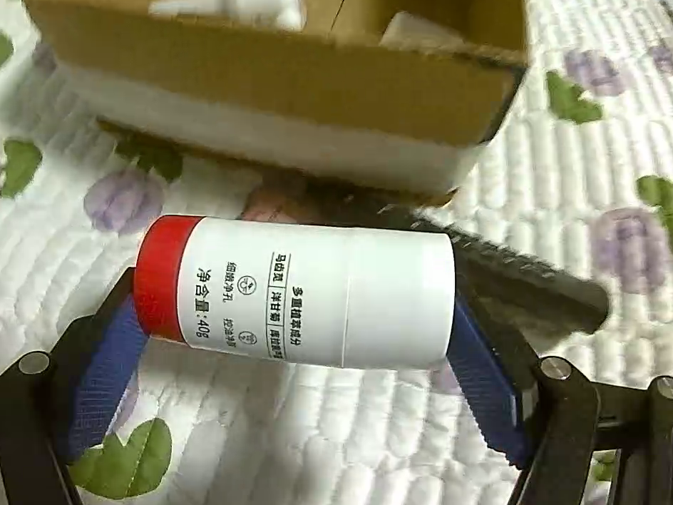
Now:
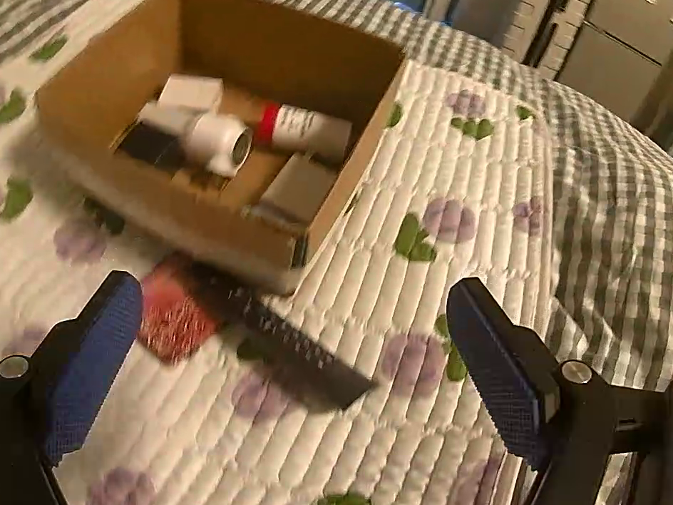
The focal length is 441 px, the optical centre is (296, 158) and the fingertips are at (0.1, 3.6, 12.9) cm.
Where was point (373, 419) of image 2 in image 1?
[614, 335]
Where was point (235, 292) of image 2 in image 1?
[385, 205]
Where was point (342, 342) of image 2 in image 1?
[538, 243]
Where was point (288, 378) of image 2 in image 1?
[490, 314]
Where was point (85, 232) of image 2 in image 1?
[128, 186]
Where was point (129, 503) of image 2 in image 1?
out of view
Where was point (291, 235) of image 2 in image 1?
[509, 68]
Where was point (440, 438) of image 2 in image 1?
out of view
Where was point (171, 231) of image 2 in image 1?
[266, 139]
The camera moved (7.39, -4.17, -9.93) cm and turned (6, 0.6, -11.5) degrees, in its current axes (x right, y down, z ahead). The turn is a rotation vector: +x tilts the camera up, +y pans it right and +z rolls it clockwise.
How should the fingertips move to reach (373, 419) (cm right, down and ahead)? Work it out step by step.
In image 1: (614, 335)
Lens distortion: too large to triangulate
Estimated depth: about 23.7 cm
Right of the camera: about 4.9 cm
Down from the camera: about 16.3 cm
Offset = (right, down, depth) - fingertips = (4.9, 16.3, 23.7) - (0.1, 3.6, 12.9) = (4.8, 12.7, 10.8) cm
If I closed now, would that point be between the fingertips? no
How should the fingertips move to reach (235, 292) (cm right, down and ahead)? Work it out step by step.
In image 1: (385, 205)
Lens distortion: small
Corrected for the turn = (385, 205) rotated by (-6, -0.6, 11.5) degrees = (366, 269)
Shift in x = 366 - 235 = 131 px
Pixels from centre = 366 - 296 = 70 px
Depth = (focal length * move right - pixels from centre * move ahead) / shift = (441 * 7.39 - 70 * (-9.93)) / 131 = (3258.99 - (-695.1)) / 131 = 3954.09 / 131 = 30.2 cm
Right of the camera: about -4.3 cm
Down from the camera: about 9.5 cm
Offset = (right, down, depth) - fingertips = (-4.3, 9.5, 30.2) - (0.1, 3.6, 12.9) = (-4.4, 5.9, 17.3) cm
If I closed now, would that point be between the fingertips? no
